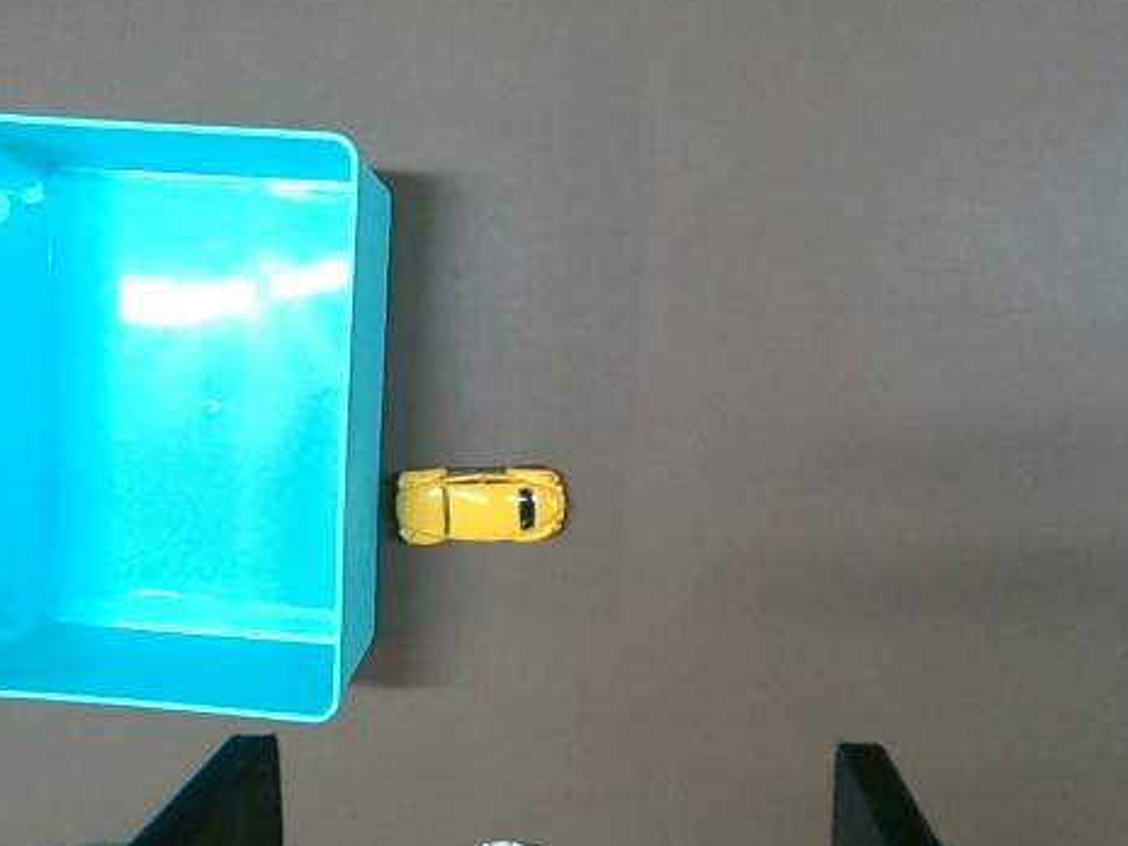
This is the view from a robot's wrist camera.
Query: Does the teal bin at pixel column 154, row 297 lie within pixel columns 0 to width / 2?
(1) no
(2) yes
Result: 2
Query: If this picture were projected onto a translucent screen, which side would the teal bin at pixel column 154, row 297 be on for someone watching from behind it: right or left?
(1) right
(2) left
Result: 1
